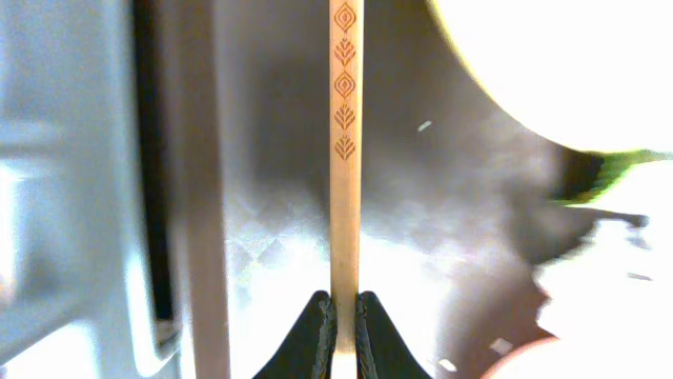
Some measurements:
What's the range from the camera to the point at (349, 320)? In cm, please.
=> Somewhere near 9 centimetres.
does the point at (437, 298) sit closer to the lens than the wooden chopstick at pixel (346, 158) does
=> no
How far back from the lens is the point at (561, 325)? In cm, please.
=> That's 15 centimetres.
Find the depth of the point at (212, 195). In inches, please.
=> Close to 5 inches.
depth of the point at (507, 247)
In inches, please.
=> 6 inches.
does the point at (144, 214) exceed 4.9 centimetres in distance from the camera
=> yes
